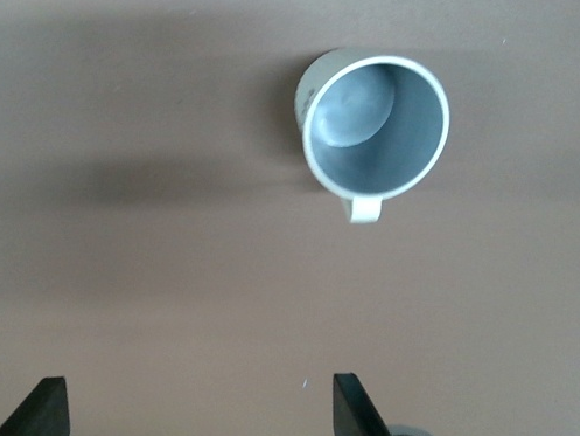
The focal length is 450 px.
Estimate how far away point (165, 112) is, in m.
0.354
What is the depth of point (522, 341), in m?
0.430
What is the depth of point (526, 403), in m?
0.463
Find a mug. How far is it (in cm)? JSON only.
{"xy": [372, 115], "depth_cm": 34.2}
